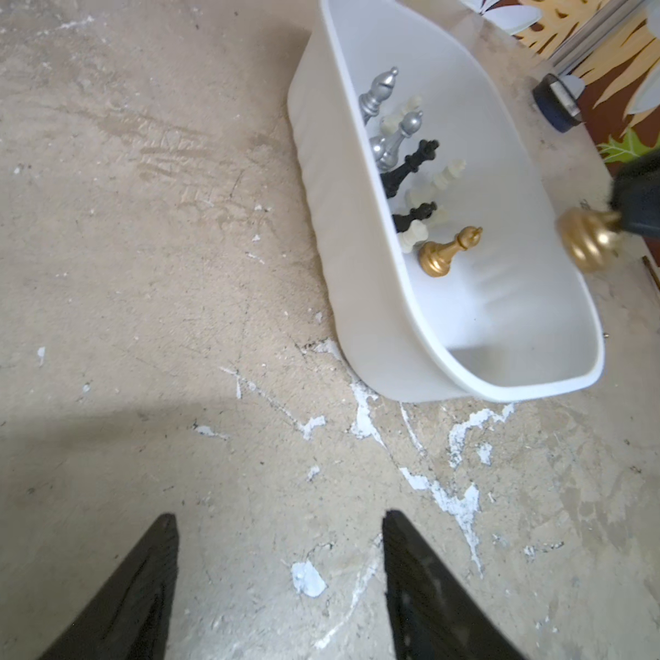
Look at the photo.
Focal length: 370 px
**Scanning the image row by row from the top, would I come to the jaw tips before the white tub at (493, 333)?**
no

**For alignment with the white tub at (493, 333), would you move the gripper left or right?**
right

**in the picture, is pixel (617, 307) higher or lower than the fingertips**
higher

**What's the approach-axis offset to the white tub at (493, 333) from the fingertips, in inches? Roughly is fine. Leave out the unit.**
7

